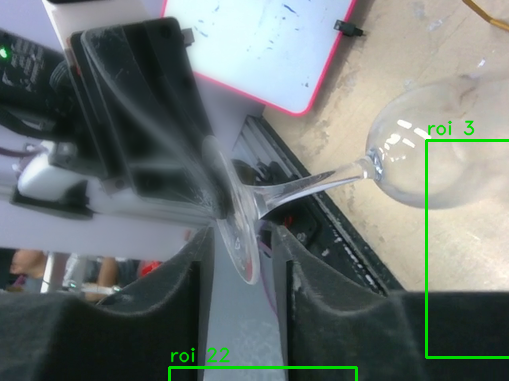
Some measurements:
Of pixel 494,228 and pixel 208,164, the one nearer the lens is pixel 208,164.
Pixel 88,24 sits 7.7 inches from the camera.
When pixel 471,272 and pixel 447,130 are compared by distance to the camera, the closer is pixel 447,130.
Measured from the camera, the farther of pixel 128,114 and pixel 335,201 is pixel 335,201.
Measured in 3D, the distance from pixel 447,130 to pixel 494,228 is 7.9 inches.
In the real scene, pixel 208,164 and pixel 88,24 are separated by 4.5 inches, point to point.
